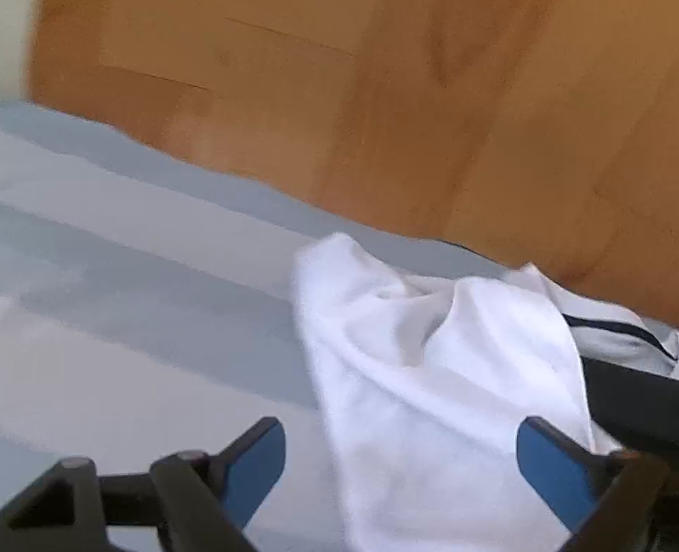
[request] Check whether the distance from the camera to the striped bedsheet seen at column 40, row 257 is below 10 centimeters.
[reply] No
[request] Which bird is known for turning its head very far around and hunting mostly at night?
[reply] An owl
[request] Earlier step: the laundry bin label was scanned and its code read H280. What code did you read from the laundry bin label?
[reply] The laundry bin label's code was H280.
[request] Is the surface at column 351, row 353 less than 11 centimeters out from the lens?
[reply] No
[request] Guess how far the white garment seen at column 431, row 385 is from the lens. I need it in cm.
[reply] 22.1 centimeters
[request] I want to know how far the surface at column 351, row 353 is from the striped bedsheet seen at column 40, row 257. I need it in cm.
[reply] 16.4 centimeters
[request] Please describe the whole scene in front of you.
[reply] A crumpled white cloth lies on fabric with wide pale and grey-blue stripes, with something black beside it on the right. Behind the fabric is a warm brown wooden surface. My two gripper fingers reach in from the bottom corners.
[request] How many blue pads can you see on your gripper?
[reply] I can see two blue pads on my gripper.
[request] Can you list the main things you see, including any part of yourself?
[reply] Striped fabric, white cloth, wooden surface, gripper fingers
